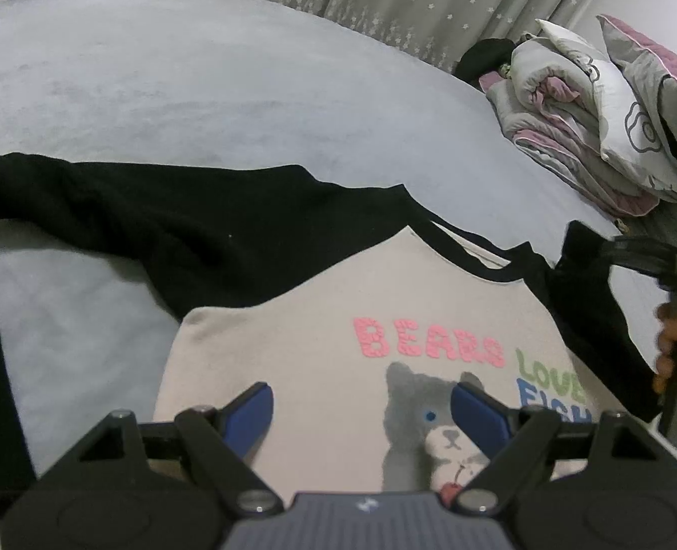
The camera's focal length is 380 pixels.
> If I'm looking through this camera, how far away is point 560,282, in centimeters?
31.0 cm
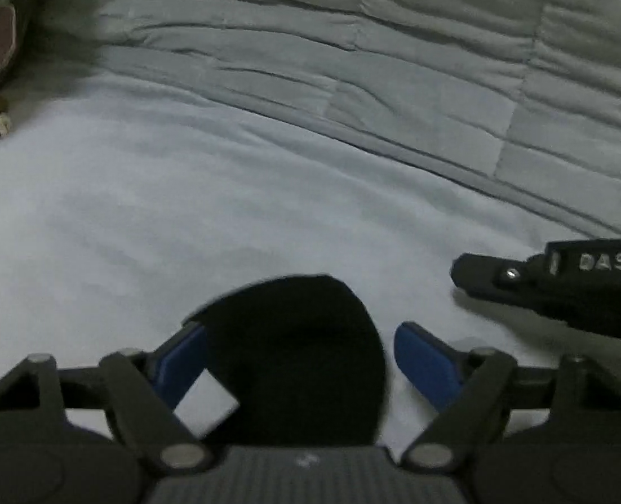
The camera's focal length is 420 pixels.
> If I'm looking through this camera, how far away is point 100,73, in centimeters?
41.9 cm
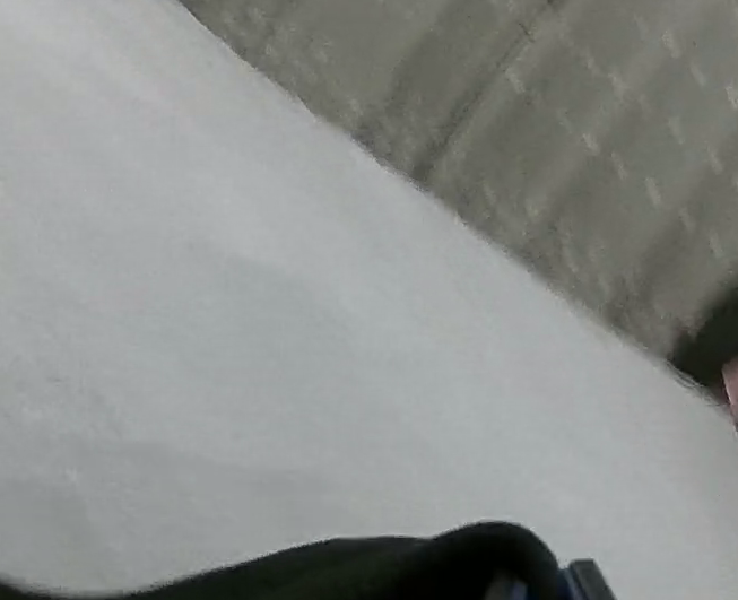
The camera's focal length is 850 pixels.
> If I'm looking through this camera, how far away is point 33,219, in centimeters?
51.3 cm
